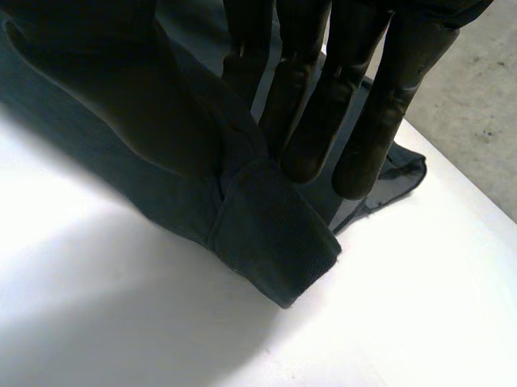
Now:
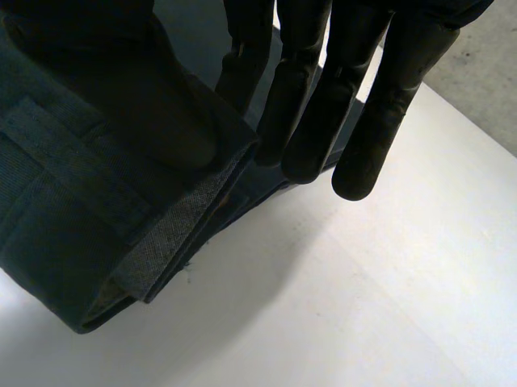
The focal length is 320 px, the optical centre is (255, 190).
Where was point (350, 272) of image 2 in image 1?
[319, 312]
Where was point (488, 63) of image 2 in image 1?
[510, 144]
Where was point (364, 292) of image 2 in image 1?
[332, 338]
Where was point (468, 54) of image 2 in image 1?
[490, 133]
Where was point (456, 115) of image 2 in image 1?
[474, 191]
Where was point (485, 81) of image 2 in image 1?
[506, 161]
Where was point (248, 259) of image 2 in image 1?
[199, 267]
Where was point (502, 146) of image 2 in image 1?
out of view
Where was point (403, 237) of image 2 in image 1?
[393, 291]
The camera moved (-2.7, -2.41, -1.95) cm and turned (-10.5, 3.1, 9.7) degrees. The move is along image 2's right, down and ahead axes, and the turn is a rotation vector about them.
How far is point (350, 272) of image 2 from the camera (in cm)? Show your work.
In image 1: (319, 312)
Lens distortion: small
With the camera's turn undone = (319, 312) rotated by (10.5, -3.1, -9.7) degrees = (312, 238)
Shift in x = 312 - 350 = -38 px
Pixels from centre = 312 - 255 = 57 px
Depth = (focal length × move right - pixels from centre × move ahead) / shift = (320 × (-2.7) - 57 × (-1.95)) / (-38) = (-864 - (-111.15)) / (-38) = -752.85 / (-38) = 19.8 cm
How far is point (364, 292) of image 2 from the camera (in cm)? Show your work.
In image 1: (332, 338)
Lens distortion: small
With the camera's turn undone = (332, 338) rotated by (10.5, -3.1, -9.7) degrees = (327, 258)
Shift in x = 327 - 364 = -37 px
Pixels from centre = 327 - 255 = 72 px
Depth = (focal length × move right - pixels from centre × move ahead) / shift = (320 × (-2.7) - 72 × (-1.95)) / (-37) = (-864 - (-140.4)) / (-37) = -723.6 / (-37) = 19.6 cm
